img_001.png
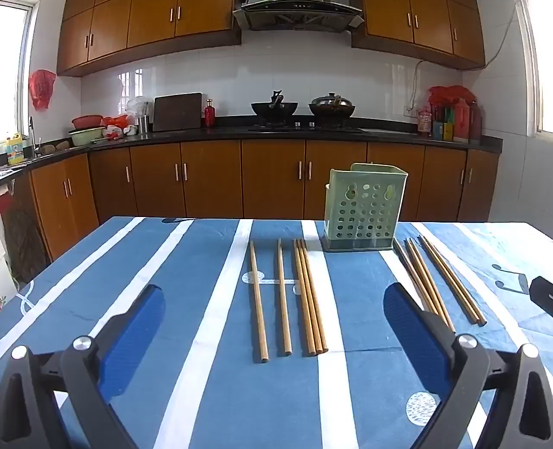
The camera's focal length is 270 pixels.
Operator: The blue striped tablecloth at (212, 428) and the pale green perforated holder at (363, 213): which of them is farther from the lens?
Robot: the pale green perforated holder
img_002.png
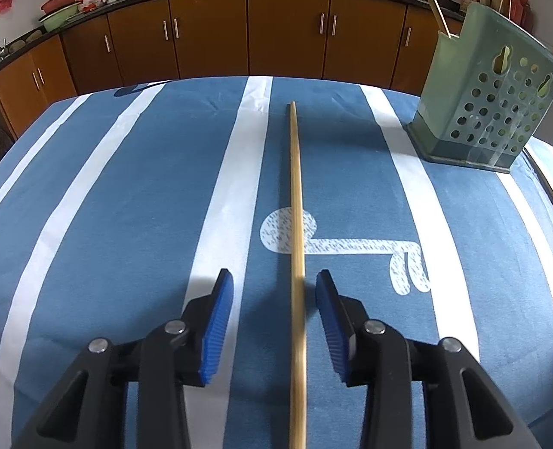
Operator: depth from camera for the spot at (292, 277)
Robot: 128mm
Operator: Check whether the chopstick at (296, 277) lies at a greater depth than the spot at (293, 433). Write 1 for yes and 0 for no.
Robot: 1
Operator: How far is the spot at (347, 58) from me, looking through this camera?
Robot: 1072mm
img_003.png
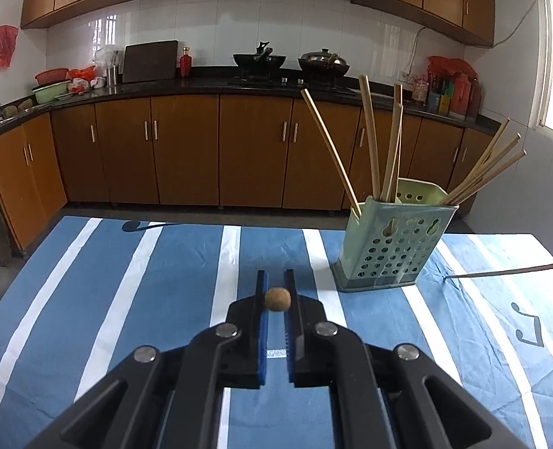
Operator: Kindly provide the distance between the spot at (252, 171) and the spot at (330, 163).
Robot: 439mm
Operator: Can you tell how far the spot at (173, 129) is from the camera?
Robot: 1256mm
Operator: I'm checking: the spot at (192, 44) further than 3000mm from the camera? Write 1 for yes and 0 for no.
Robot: 0
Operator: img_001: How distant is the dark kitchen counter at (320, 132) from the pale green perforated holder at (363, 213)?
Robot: 1190mm
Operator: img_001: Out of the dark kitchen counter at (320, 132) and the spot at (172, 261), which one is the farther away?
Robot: the dark kitchen counter at (320, 132)
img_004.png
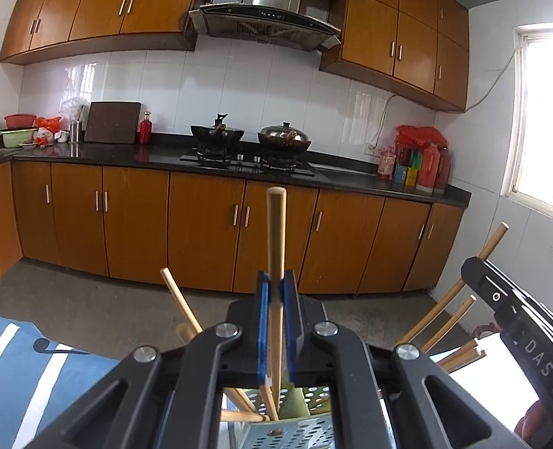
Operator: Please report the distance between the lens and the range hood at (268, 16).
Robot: 1065mm
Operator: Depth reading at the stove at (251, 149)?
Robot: 1560mm
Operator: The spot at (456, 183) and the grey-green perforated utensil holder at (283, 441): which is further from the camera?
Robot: the spot at (456, 183)
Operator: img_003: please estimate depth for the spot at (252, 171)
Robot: 1437mm
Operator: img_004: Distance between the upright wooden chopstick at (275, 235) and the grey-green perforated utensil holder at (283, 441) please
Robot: 251mm
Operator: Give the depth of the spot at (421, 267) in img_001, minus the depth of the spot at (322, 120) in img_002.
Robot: 155mm
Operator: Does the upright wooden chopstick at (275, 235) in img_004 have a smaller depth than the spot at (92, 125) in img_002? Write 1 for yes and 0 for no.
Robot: 1
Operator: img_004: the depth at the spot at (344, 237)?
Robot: 1446mm
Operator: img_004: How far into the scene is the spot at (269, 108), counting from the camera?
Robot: 1655mm
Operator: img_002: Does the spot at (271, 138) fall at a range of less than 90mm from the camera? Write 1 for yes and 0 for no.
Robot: 0
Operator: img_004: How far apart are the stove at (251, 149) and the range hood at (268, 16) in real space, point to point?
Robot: 808mm
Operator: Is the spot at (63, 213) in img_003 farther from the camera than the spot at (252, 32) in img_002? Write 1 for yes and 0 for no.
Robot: 1
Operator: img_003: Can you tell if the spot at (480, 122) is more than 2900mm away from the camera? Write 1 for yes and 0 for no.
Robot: 0
